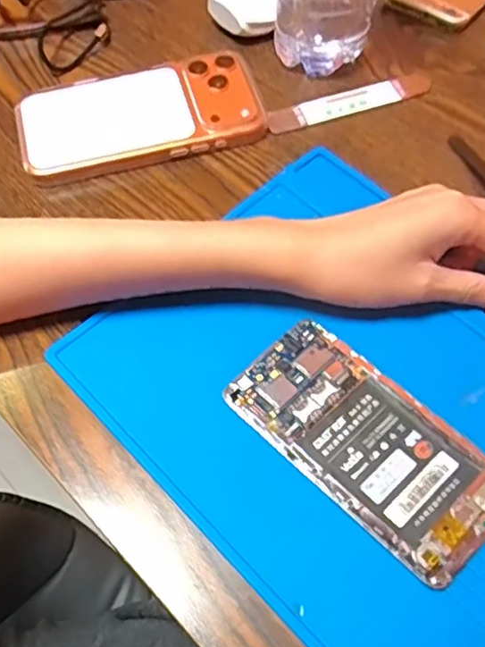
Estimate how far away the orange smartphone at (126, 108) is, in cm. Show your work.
Opposite edges: (19, 149), (259, 96)
Physical size across the line of sight ≈ 16.8 cm
Size in the image = √((259 − 19)² + (149 − 96)²) = 246 px
Focal length ≈ 600 px
Depth = focal length × physical size / size in the image = 600 × 16.8 / 246 = 41.0 cm
